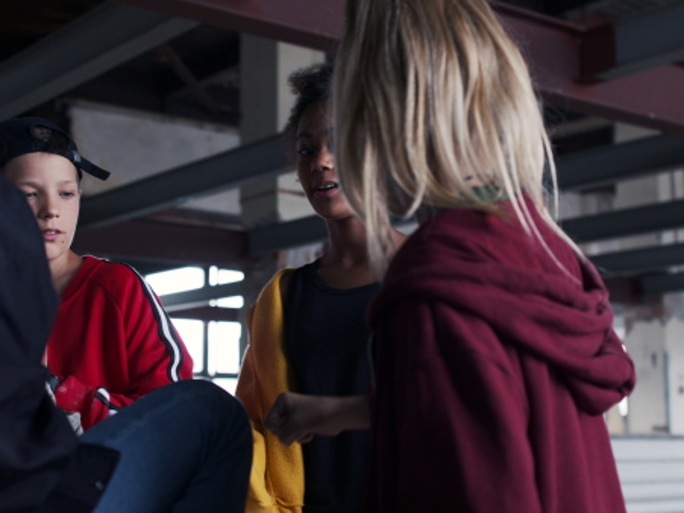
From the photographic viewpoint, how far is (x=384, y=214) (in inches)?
51.6

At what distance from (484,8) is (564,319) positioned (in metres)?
0.43

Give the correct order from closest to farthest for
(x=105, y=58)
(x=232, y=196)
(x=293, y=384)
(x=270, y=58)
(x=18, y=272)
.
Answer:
(x=18, y=272) < (x=293, y=384) < (x=105, y=58) < (x=270, y=58) < (x=232, y=196)

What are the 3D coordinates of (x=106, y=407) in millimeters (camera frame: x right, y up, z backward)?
(-416, -267, -1850)

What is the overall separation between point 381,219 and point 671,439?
248 inches

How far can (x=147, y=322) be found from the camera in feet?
6.66

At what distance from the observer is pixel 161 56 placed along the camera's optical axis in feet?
30.8

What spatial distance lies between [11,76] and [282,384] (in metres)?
4.10

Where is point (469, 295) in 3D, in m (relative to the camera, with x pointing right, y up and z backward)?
(0.15, -0.04, -1.19)

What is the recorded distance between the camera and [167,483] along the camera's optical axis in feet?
4.77

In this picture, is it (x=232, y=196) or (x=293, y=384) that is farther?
(x=232, y=196)

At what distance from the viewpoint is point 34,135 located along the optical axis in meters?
2.04

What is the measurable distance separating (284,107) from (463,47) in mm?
5425

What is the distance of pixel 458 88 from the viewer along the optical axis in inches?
50.7

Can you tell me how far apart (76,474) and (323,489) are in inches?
30.8

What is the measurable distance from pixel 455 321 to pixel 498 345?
60 millimetres

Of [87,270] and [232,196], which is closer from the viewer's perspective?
[87,270]

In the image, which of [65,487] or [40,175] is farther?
[40,175]

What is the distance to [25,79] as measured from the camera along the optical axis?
548cm

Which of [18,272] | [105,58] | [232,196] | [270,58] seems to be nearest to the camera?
[18,272]

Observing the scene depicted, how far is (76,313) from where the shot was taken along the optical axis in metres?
2.03

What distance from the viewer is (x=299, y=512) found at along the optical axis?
199 centimetres

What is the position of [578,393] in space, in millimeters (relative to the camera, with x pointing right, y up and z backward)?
(289, -168, -1272)
